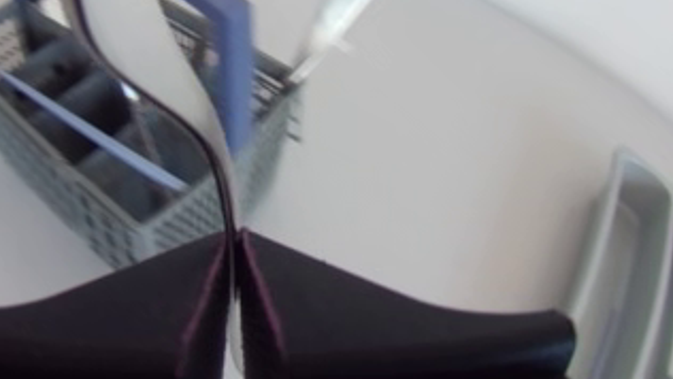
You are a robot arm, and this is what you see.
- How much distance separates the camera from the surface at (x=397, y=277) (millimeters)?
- Estimated at 377 mm.
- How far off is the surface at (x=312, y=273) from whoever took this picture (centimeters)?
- Estimated at 7.5 cm.
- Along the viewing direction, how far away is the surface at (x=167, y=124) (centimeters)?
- About 27.4 cm from the camera.
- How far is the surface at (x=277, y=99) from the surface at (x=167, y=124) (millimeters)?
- That's roughly 69 mm.
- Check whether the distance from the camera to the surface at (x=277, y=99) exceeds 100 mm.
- Yes
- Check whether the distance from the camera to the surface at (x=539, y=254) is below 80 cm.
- Yes
